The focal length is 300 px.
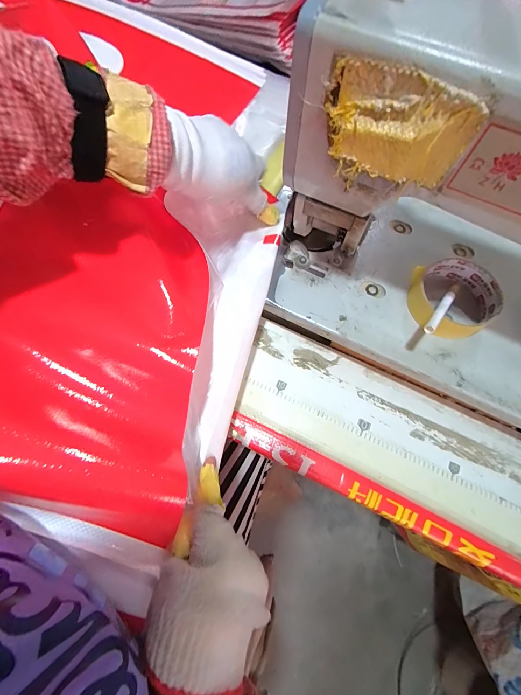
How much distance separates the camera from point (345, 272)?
13.43 inches

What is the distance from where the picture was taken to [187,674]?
0.186 metres

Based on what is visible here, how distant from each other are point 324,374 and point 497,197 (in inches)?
8.58

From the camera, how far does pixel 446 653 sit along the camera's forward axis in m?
0.882

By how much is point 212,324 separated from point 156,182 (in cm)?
13.8

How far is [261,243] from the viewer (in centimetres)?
34.8

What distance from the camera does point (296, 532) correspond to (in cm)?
92.5

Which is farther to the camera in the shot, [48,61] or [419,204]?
[419,204]

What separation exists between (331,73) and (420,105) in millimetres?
56

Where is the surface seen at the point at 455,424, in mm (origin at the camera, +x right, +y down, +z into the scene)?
(217, 86, 335)

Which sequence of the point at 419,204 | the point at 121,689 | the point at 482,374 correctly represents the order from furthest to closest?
the point at 419,204 → the point at 482,374 → the point at 121,689

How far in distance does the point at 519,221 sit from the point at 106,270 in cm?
31.9

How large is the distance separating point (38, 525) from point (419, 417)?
0.367 m

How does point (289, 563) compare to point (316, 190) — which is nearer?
point (316, 190)

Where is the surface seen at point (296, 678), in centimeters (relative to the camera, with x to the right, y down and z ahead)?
(9.7, 89.8, 81.4)

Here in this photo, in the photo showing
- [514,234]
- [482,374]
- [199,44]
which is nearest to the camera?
[514,234]

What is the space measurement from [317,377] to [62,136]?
30.0cm

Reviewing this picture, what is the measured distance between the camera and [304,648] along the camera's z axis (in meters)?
0.832

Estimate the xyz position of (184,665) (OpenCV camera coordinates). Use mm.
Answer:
(-47, 198, 187)

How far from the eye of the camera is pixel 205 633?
7.61 inches

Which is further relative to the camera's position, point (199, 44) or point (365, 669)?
point (365, 669)

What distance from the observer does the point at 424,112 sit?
17.2 centimetres

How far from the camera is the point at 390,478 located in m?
0.310
